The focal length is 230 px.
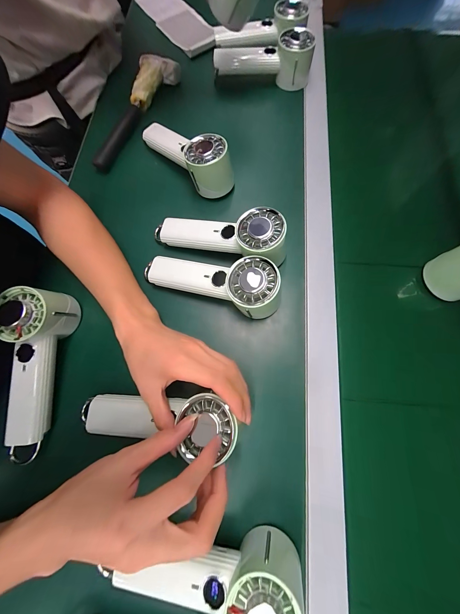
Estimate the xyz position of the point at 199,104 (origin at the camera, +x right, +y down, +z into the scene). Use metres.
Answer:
(-0.063, -0.436, 0.463)

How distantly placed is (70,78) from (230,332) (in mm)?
511

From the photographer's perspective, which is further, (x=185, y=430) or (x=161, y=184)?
(x=161, y=184)

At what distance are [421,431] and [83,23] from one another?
1.083 metres

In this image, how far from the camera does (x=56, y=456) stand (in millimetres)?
337

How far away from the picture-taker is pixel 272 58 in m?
0.372

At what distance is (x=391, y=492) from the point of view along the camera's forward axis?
0.593 metres

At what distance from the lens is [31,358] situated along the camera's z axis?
287 millimetres

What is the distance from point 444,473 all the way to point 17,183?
0.981m

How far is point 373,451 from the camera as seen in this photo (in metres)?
0.654

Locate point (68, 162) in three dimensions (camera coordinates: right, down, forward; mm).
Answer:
(-337, -308, 480)

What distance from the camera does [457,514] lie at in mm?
513

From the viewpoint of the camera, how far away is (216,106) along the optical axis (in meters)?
0.450

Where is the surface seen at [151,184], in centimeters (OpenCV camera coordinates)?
(-15.9, -25.5, 46.1)

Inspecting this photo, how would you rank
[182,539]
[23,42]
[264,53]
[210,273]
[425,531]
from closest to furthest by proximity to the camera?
[182,539], [210,273], [23,42], [264,53], [425,531]

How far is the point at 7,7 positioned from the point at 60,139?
0.176 metres

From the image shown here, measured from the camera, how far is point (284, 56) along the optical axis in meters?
0.362

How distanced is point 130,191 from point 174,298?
13.11 inches

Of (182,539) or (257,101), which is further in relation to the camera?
(257,101)

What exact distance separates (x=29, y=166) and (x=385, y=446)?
945 millimetres

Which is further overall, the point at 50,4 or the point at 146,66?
the point at 146,66

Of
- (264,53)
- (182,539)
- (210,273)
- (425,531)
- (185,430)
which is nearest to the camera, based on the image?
(182,539)

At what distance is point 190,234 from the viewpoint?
1.017ft
